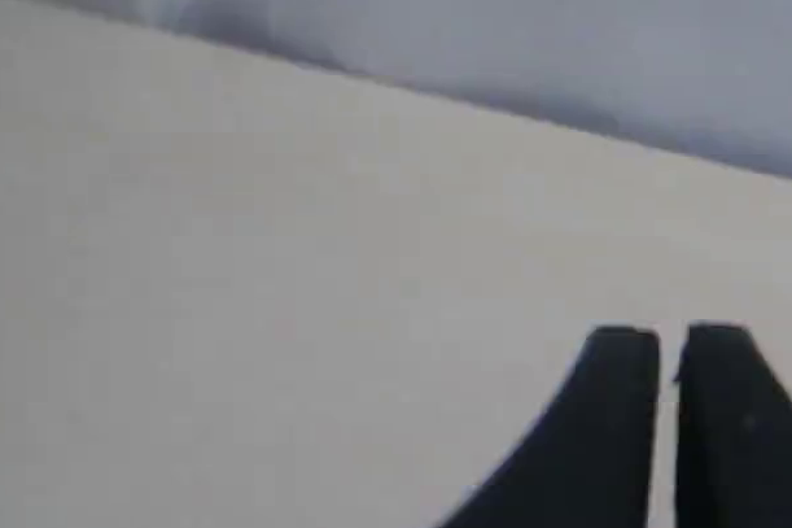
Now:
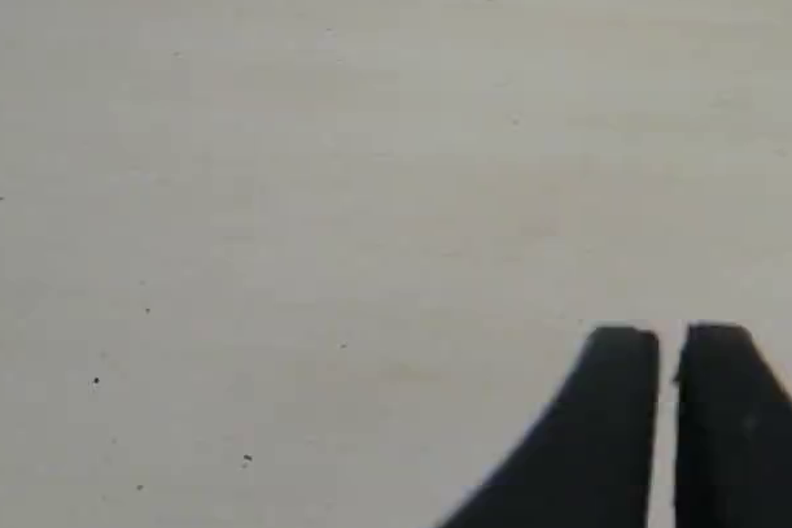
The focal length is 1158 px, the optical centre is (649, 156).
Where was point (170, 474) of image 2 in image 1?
out of view
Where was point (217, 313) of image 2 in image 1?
out of view
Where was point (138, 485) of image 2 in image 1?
out of view
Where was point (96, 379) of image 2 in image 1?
out of view
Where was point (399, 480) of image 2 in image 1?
out of view
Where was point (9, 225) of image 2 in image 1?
out of view
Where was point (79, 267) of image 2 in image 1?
out of view
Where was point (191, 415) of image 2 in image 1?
out of view
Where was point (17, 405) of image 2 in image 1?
out of view
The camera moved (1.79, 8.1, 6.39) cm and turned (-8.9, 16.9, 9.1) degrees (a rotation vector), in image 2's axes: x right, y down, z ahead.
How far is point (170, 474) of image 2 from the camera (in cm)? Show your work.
In image 1: out of view, so can't triangulate
Depth by eye ~ 30.8 cm
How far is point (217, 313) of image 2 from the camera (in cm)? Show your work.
In image 1: out of view, so can't triangulate
Depth by eye ~ 35.7 cm
